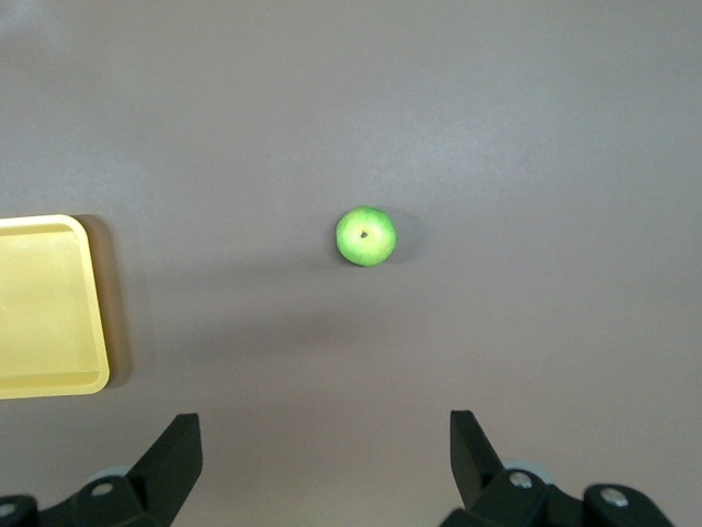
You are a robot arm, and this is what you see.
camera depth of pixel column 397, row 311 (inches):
23.8
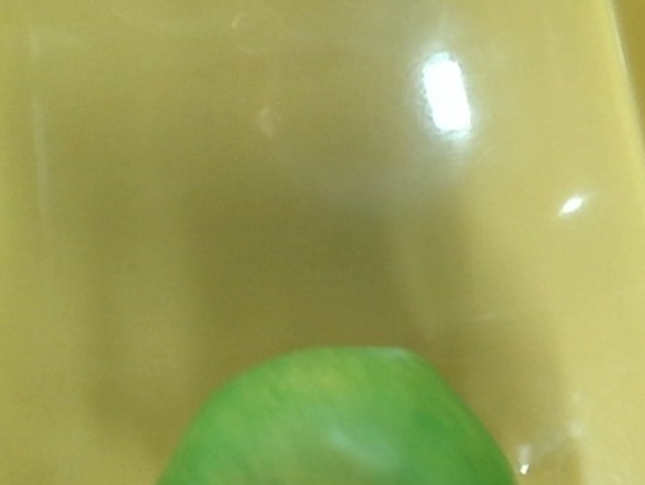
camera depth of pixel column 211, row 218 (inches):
8.0
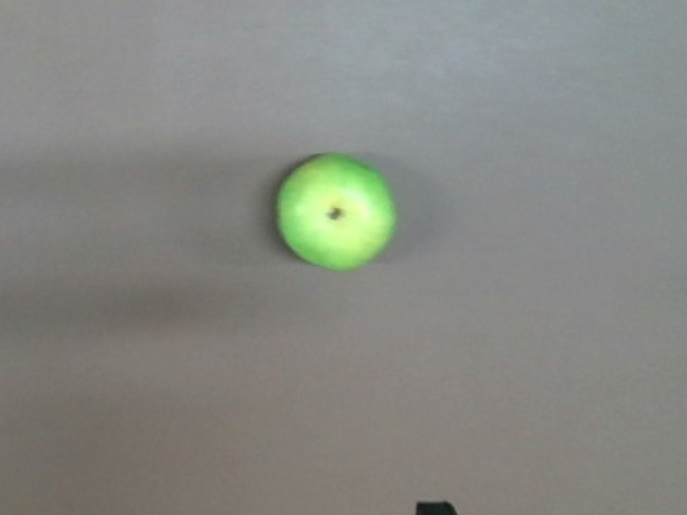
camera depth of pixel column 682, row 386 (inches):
22.3
